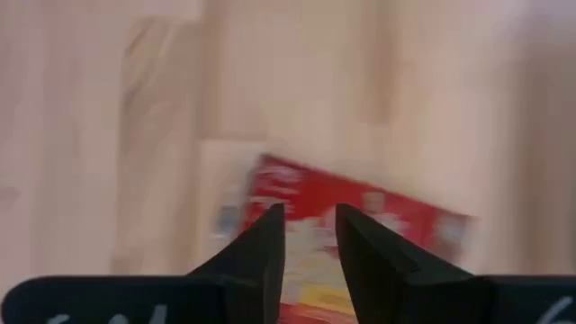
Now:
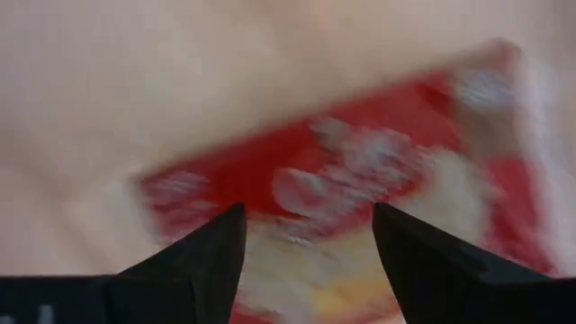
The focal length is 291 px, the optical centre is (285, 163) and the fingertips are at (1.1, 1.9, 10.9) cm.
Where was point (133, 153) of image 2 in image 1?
[268, 139]
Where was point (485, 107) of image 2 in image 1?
[446, 237]
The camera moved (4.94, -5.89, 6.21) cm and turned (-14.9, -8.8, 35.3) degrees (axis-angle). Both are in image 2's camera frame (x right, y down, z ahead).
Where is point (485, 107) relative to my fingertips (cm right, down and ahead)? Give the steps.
Same point in image 1: (446, 237)
Lens distortion: small
With the camera's turn undone = (446, 237) rotated by (14.9, 8.8, -35.3) degrees = (502, 35)
Shift in y = 35 - 107 = -72 px
Pixels from centre = 35 - 163 = -128 px
Depth = (focal length * move down - pixels from centre * move ahead) / shift = (291 * (-5.89) - (-128) * 6.21) / (-72) = (-1713.99 - (-794.88)) / (-72) = -919.11 / (-72) = 12.8 cm
Right of the camera = (x - centre x) * depth / focal length = (485 - 285) * 12.8 / 291 = 8.8 cm
Down from the camera = (y - centre y) * depth / focal length = (107 - 163) * 12.8 / 291 = -2.5 cm
From the fingertips = (right, down, depth) - fingertips = (8.8, -2.5, 12.8) - (1.1, 1.9, 10.9) = (7.7, -4.4, 1.9) cm
Between the fingers? no
